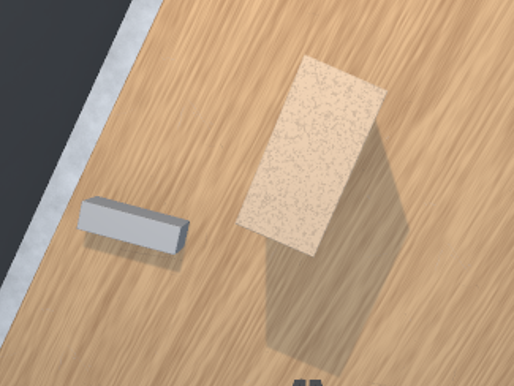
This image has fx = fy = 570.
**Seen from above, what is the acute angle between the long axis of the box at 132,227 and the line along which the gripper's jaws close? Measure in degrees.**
14 deg

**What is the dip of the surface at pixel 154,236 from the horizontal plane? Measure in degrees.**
0 deg

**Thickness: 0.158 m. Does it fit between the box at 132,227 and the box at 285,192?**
No

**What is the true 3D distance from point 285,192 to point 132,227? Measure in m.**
0.237 m

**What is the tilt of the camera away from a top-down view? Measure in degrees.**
11 deg

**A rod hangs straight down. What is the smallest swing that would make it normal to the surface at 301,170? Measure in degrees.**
0 deg

